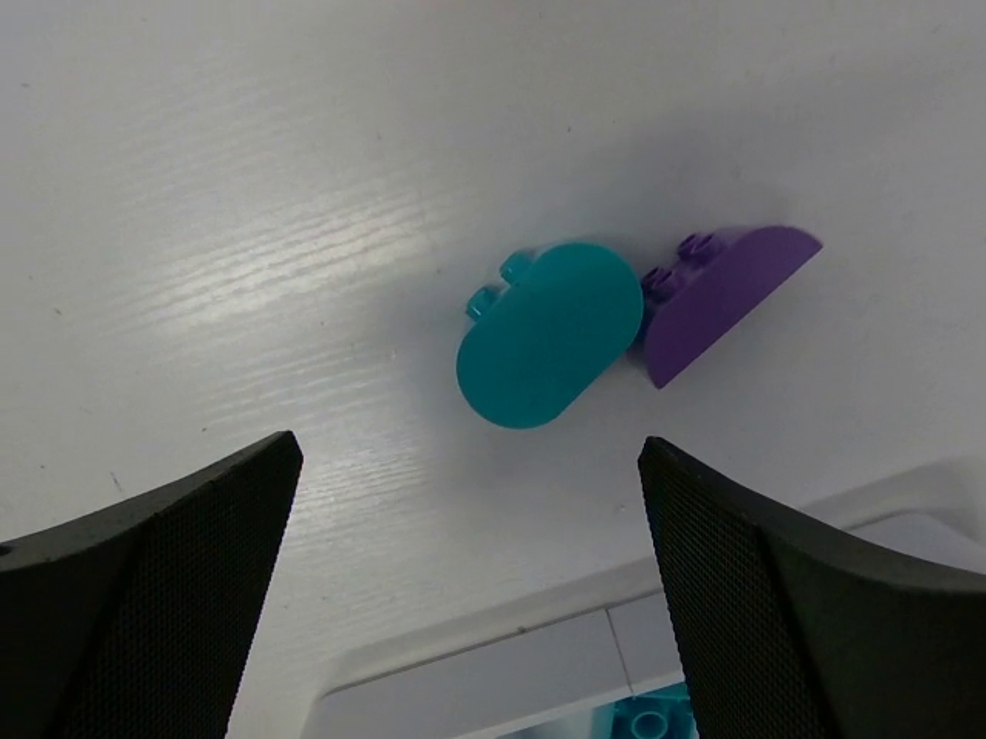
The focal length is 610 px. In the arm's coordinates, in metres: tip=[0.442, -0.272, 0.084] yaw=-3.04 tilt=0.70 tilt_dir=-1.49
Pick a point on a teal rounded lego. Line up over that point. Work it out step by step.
Teal rounded lego: at (546, 334)
Going straight down, the gripper lands at: (470, 413)
Gap right in the picture ≈ 0.022 m
Gap up in the picture ≈ 0.024 m
Picture right, in the arm's axes = (cos(yaw), sin(yaw)) = (cos(-3.04), sin(-3.04)) = (-0.995, -0.101)
Picture up, in the arm's axes = (-sin(yaw), cos(yaw)) = (0.101, -0.995)
Move = gap right × picture right + gap up × picture up = 0.022 × (-0.995, -0.101) + 0.024 × (0.101, -0.995) = (-0.019, -0.026) m
Target = tip + move = (0.442, -0.272) + (-0.019, -0.026) = (0.423, -0.298) m
Length of the move = √((-0.019)² + (-0.026)²) = 0.032 m
Lined up already (within 0.02 m)? 0.032 ≥ 0.02, so no
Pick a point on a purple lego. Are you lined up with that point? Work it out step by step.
Purple lego: at (731, 268)
Going straight down, the gripper lands at: (470, 413)
Gap right in the picture ≈ 0.074 m
Gap up in the picture ≈ 0.044 m
Picture right, in the arm's axes = (cos(yaw), sin(yaw)) = (cos(-3.04), sin(-3.04)) = (-0.995, -0.101)
Picture up, in the arm's axes = (-sin(yaw), cos(yaw)) = (0.101, -0.995)
Move = gap right × picture right + gap up × picture up = 0.074 × (-0.995, -0.101) + 0.044 × (0.101, -0.995) = (-0.069, -0.051) m
Target = tip + move = (0.442, -0.272) + (-0.069, -0.051) = (0.373, -0.323) m
Length of the move = √((-0.069)² + (-0.051)²) = 0.086 m
Lined up (within 0.02 m)? 0.086 ≥ 0.02, so no
